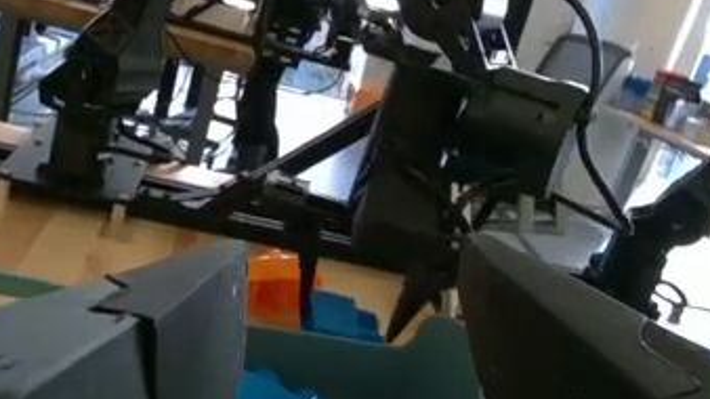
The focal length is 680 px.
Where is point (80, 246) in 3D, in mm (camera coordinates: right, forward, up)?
(-235, 564, -40)

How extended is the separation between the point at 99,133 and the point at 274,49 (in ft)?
5.072

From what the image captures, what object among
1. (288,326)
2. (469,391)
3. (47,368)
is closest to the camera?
(47,368)

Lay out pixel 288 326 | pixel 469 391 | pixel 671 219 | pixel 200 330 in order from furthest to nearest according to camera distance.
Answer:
pixel 671 219 > pixel 288 326 > pixel 469 391 > pixel 200 330

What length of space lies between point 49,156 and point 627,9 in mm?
4580

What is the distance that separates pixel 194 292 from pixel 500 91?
39.5cm

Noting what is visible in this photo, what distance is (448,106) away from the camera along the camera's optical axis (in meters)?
0.462

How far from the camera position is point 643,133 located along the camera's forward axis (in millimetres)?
4063

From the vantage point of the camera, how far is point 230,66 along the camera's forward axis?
2.003 m

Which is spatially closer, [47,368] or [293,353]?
[47,368]

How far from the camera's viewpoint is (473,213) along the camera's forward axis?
453 millimetres

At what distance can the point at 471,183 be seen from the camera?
46.4cm

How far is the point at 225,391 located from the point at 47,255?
1.669ft

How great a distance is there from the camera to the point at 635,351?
71mm

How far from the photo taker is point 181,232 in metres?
0.652

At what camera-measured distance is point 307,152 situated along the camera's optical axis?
0.665m

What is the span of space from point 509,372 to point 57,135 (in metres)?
0.621

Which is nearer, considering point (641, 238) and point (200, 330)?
point (200, 330)

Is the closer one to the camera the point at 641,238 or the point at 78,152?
the point at 78,152

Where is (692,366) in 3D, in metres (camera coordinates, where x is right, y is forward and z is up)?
(0.031, 0.068, -0.016)

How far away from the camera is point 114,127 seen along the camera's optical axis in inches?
25.34

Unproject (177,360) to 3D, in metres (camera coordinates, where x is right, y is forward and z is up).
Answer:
(-0.018, 0.068, -0.016)

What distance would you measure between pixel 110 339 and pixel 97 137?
62.2cm
